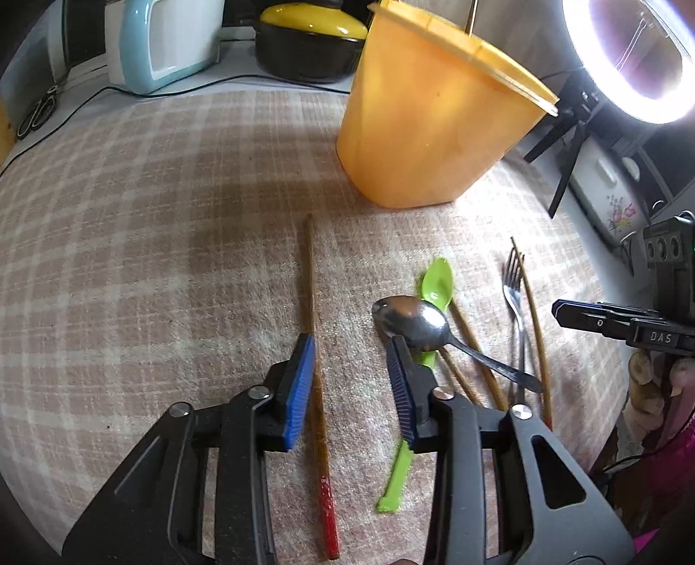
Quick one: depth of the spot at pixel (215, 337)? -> Estimated at 5.1 in.
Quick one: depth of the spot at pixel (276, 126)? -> Estimated at 8.5 in.
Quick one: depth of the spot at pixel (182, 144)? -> Estimated at 7.0 in.
